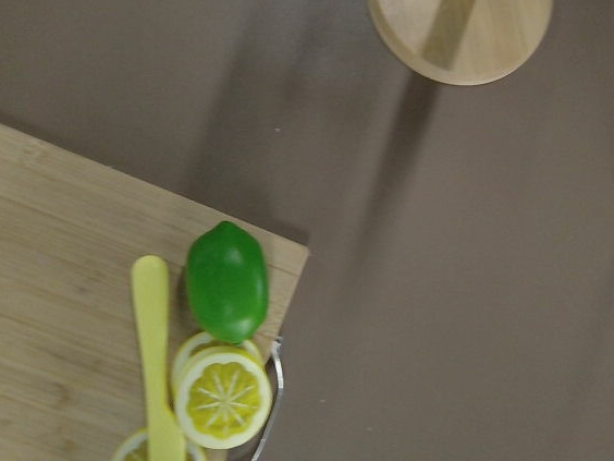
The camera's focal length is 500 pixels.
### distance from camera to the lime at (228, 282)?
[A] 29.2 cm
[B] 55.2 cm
A

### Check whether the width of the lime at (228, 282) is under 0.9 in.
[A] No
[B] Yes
A

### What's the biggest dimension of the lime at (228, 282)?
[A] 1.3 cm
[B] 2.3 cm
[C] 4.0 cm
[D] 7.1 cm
D

